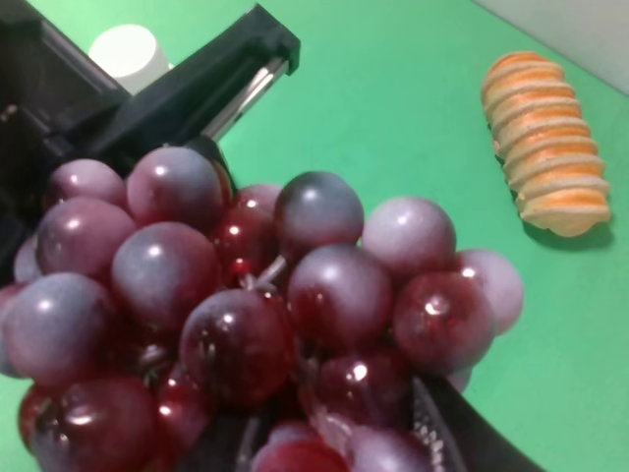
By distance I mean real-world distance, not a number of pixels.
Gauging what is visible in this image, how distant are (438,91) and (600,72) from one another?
0.12 meters

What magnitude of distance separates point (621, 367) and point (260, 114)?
0.987ft

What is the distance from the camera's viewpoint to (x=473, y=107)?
0.45 metres

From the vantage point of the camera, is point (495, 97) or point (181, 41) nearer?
point (495, 97)

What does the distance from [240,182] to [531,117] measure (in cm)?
20.5

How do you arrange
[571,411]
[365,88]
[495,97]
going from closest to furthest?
[571,411] < [495,97] < [365,88]

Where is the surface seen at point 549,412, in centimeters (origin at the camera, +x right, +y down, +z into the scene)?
(14.0, 10.2, 35.3)

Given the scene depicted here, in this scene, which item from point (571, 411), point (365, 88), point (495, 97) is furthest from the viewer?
point (365, 88)

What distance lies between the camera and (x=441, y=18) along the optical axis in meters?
0.49

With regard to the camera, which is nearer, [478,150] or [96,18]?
[478,150]

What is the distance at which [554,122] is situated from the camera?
0.39 m

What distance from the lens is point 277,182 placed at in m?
0.43

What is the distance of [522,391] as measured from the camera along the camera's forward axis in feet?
1.18

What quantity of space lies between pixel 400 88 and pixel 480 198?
0.360ft

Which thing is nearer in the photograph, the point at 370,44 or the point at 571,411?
the point at 571,411

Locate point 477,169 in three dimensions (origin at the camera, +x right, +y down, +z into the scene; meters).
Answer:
(0.118, -0.050, 0.424)

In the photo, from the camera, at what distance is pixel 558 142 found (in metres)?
0.38

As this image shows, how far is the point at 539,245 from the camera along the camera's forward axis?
0.40 m

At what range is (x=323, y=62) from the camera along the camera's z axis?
0.47m

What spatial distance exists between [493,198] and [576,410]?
146mm

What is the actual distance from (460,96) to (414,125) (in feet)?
0.14

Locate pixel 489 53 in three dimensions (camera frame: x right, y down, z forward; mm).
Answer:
(139, -146, 467)

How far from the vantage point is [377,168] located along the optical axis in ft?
1.41
